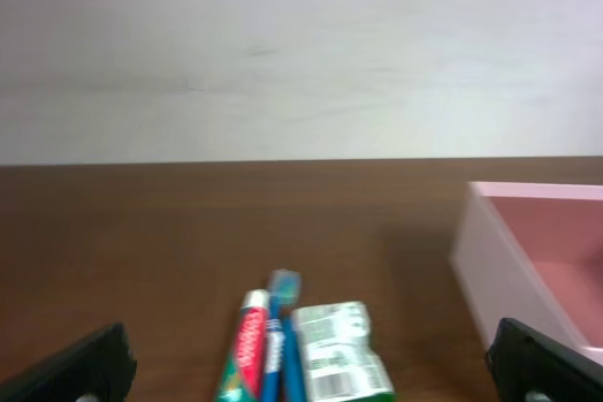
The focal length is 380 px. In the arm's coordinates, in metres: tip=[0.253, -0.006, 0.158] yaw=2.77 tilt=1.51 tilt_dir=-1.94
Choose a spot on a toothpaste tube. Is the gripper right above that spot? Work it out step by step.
Toothpaste tube: at (247, 353)
Spot straight below the gripper: below the picture
Error right in the picture ≈ -0.047 m
Error up in the picture ≈ 0.117 m
Picture right, in the arm's axes = (cos(yaw), sin(yaw)) = (cos(2.77), sin(2.77)) = (-0.932, 0.363)
Picture up, in the arm's axes = (-sin(yaw), cos(yaw)) = (-0.363, -0.932)
Move = error right × picture right + error up × picture up = -0.047 × (-0.932, 0.363) + 0.117 × (-0.363, -0.932) = (0.001, -0.126) m
Target = tip + move = (0.253, -0.006) + (0.001, -0.126) = (0.254, -0.132) m
Length of the move = √(0.001² + (-0.126)²) = 0.126 m
Lined up (within 0.02 m)? 0.126 ≥ 0.02, so no
